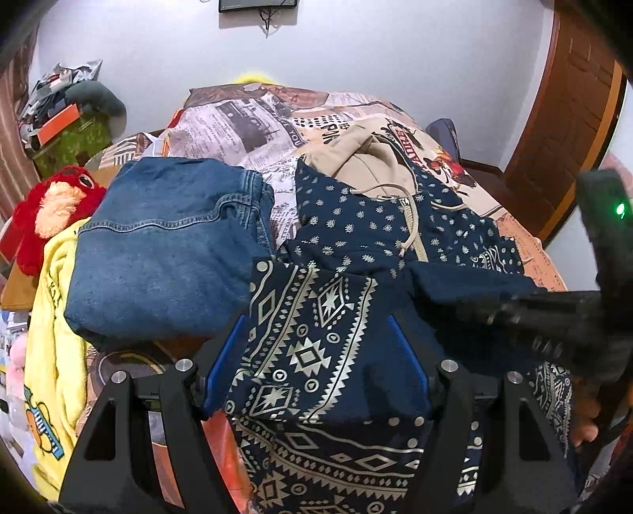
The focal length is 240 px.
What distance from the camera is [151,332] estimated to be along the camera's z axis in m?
0.161

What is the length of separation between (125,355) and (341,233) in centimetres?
28.8

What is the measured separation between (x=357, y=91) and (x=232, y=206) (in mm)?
1389

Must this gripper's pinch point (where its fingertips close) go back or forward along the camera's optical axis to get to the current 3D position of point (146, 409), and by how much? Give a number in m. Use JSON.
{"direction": "back", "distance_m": 0.073}

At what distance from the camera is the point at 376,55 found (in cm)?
101.6

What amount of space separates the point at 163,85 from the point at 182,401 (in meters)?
1.619

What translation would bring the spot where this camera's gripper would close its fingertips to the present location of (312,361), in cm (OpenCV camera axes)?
(-0.4, 5.4, 5.8)

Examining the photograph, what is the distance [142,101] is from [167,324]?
1.600 m

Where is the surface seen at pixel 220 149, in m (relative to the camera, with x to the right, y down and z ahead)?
(-0.202, -0.220, 0.442)

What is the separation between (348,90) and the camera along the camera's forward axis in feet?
3.939

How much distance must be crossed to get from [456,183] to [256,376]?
1.874ft

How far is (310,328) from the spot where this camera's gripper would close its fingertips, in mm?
81

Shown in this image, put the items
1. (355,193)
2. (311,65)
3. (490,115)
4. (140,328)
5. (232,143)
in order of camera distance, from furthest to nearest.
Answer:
(490,115) > (311,65) > (232,143) > (355,193) > (140,328)

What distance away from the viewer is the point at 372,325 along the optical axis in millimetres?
213

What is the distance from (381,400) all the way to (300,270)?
12.3 cm

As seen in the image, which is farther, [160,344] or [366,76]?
[366,76]

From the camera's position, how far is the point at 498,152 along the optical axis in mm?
1582

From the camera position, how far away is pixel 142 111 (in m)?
1.021

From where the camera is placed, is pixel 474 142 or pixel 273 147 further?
pixel 474 142

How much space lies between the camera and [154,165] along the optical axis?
275 millimetres

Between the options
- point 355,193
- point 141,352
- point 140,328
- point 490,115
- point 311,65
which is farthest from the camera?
point 490,115

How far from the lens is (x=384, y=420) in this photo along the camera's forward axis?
14.4 cm

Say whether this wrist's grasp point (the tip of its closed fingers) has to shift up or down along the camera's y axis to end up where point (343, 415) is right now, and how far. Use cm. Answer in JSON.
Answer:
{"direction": "down", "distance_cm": 8.3}

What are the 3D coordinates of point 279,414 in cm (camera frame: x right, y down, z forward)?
(-2.7, 11.4, 14.5)

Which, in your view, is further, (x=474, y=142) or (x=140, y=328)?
(x=474, y=142)

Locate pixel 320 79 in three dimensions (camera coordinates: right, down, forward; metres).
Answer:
(0.016, -1.009, 1.130)

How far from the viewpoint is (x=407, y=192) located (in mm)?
299
